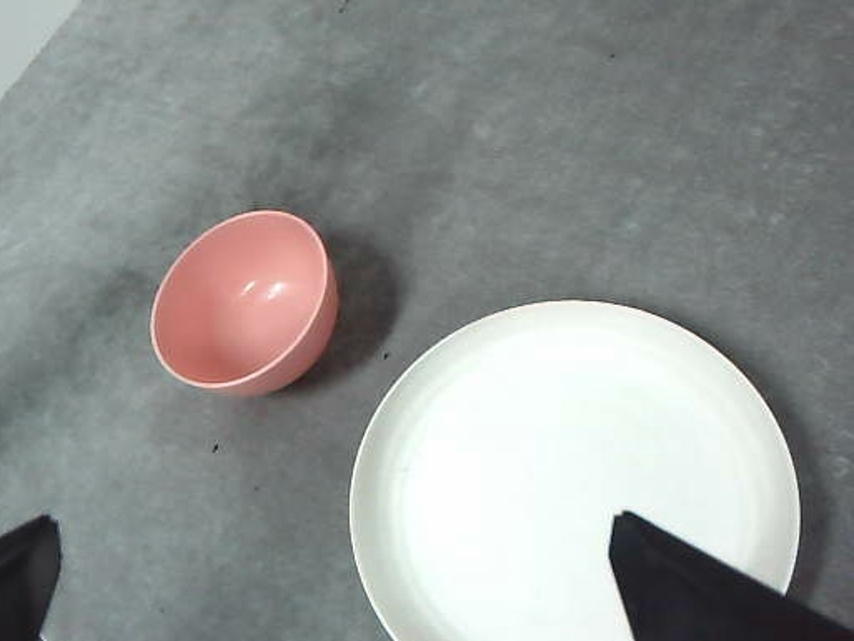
### Say whether the plate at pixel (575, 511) is less than 60 centimetres from the pincer tips. (yes/no)
yes

### Is the gripper more to the left than the bowl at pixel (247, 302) is? (yes/no)
no

